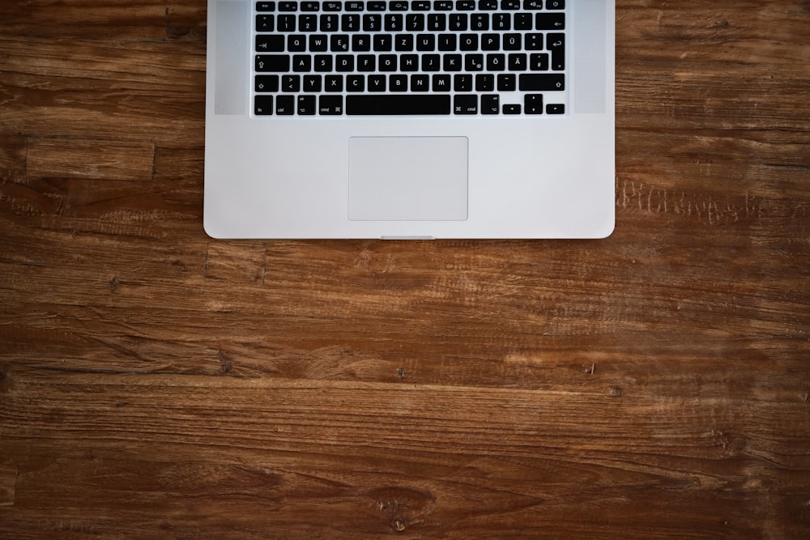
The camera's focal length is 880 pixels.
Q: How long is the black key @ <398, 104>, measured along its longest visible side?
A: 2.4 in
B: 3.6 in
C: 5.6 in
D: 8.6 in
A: B
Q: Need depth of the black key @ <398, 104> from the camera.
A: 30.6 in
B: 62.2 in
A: A
